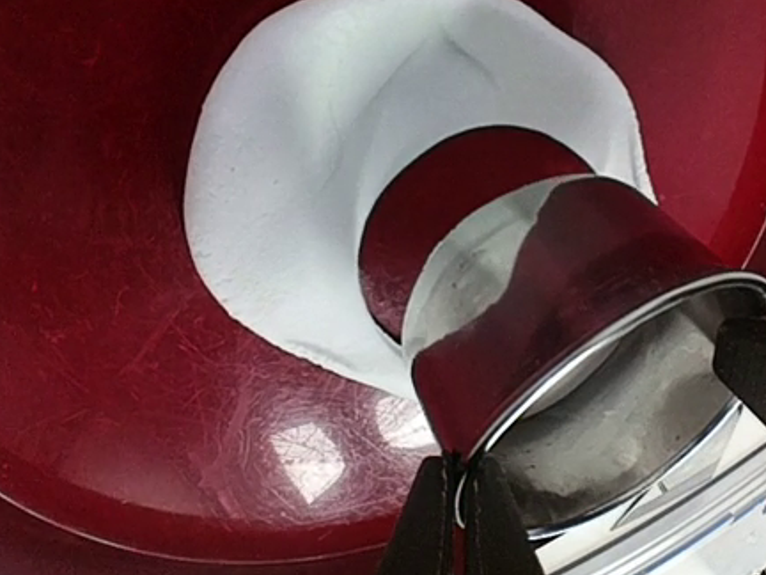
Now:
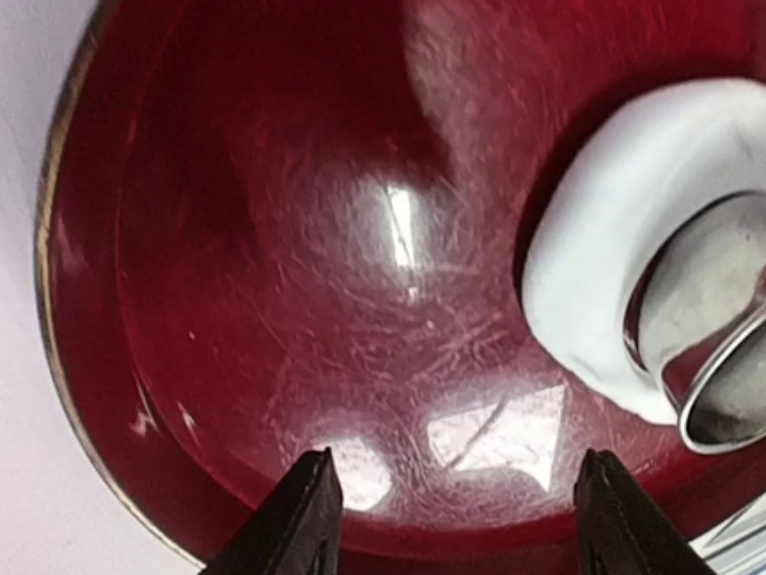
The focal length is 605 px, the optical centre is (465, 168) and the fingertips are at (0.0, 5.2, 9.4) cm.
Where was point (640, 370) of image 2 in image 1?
[404, 354]
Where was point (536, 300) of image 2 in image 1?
[212, 276]
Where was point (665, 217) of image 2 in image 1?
[376, 161]
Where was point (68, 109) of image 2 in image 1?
out of view
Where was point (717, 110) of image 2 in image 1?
[407, 14]
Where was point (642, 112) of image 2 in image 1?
[286, 22]
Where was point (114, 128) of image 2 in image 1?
out of view
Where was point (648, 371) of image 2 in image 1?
[401, 357]
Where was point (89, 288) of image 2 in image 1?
out of view
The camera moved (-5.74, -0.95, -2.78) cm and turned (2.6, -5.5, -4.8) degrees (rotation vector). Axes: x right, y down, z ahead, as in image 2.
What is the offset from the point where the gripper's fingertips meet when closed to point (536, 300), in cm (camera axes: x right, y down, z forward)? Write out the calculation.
In image 1: (212, 276)
Lens distortion: large, but it mostly cancels out here
Without the rotation = (212, 276) rotated by (-2.6, 5.5, 4.8) degrees = (267, 282)
Shift in x = 267 − 536 = -269 px
Pixels from centre = 267 − 465 = -198 px
Depth = (focal length × move right − pixels from centre × move ahead) / shift = (605 × (-5.74) − (-198) × (-2.78)) / (-269) = (-3472.7 − 550.44) / (-269) = -4023.14 / (-269) = 15.0 cm
Right of the camera = (x − centre x) × depth / focal length = (536 − 465) × 15.0 / 605 = 1.8 cm
Down from the camera = (y − centre y) × depth / focal length = (300 − 168) × 15.0 / 605 = 3.3 cm
From the fingertips = (right, down, depth) − fingertips = (1.8, 3.3, 15.0) − (0.0, 5.2, 9.4) = (1.8, -1.9, 5.6) cm
Between the fingers? no
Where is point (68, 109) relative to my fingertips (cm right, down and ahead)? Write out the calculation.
In image 1: out of view, so can't triangulate
Depth ≈ 7.4 cm
Right of the camera ≈ -5.7 cm
Down from the camera ≈ -0.8 cm
From the fingertips = (right, down, depth) − fingertips = (-5.7, -0.8, 7.4) − (0.0, 5.2, 9.4) = (-5.7, -6.0, -2.0) cm
Between the fingers? no
